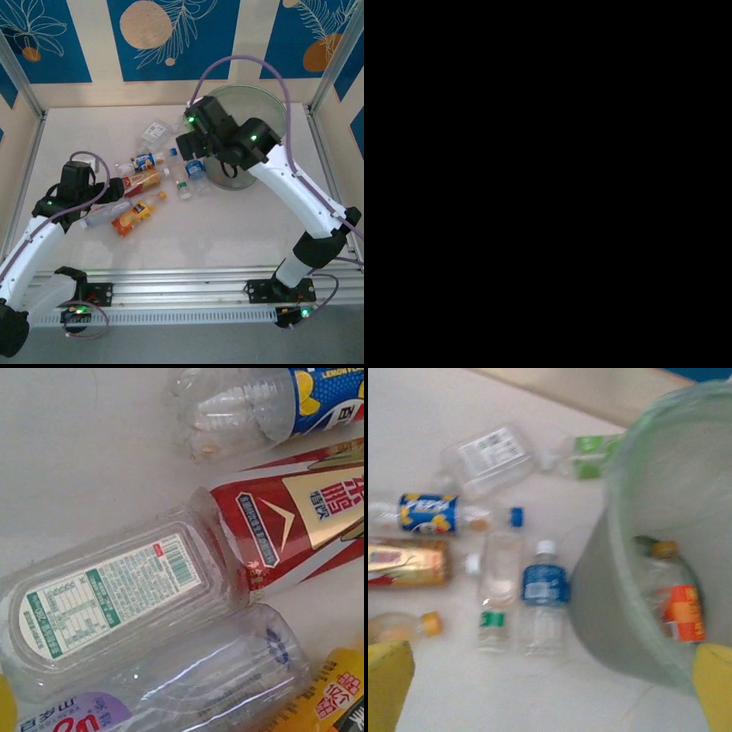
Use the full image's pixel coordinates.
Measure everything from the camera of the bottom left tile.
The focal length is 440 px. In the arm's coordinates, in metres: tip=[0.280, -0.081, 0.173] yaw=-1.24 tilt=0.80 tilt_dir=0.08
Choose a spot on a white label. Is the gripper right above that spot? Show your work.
White label: at (108, 599)
Where the gripper would land: (170, 685)
Gap right in the picture: about -0.031 m
Gap up in the picture: about 0.037 m
Picture right, in the arm's axes = (cos(yaw), sin(yaw)) = (cos(-1.24), sin(-1.24)) = (0.325, -0.946)
Picture up, in the arm's axes = (-sin(yaw), cos(yaw)) = (0.946, 0.325)
Move = gap right * picture right + gap up * picture up = -0.031 * (0.325, -0.946) + 0.037 * (0.946, 0.325) = (0.025, 0.041) m
Goal = tip + move = (0.280, -0.081) + (0.025, 0.041) = (0.305, -0.040) m
Length of the move = sqrt(0.025^2 + 0.041^2) = 0.048 m
Lined up (within 0.02 m)? 0.048 >= 0.02, so no
